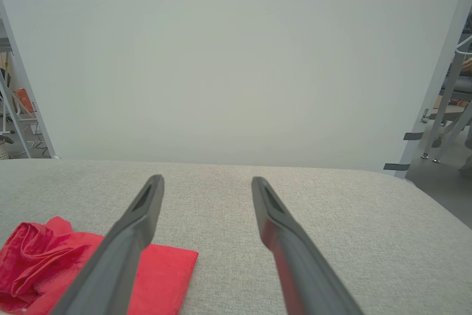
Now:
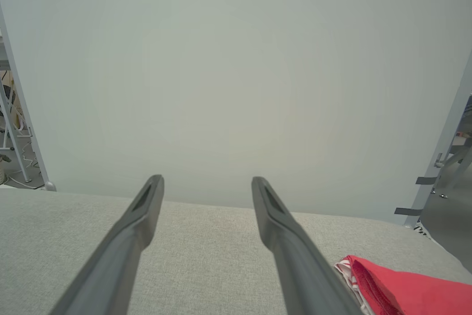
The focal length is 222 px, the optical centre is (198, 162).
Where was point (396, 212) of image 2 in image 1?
[385, 167]
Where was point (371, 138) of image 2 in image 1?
[362, 96]
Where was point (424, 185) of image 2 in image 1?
[412, 141]
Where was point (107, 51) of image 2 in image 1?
[105, 20]
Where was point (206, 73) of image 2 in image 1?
[203, 39]
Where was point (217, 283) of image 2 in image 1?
[220, 215]
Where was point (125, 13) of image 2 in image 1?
out of view
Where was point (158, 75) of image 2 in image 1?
[156, 42]
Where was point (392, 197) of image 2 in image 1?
[381, 151]
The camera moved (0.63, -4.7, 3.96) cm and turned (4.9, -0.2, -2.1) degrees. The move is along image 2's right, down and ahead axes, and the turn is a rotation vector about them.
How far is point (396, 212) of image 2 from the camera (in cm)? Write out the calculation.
In image 1: (385, 167)
Lens distortion: too large to triangulate
Depth ≈ 58.3 cm
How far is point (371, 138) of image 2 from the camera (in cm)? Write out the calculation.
In image 1: (362, 96)
Lens distortion: too large to triangulate
Depth ≈ 52.8 cm
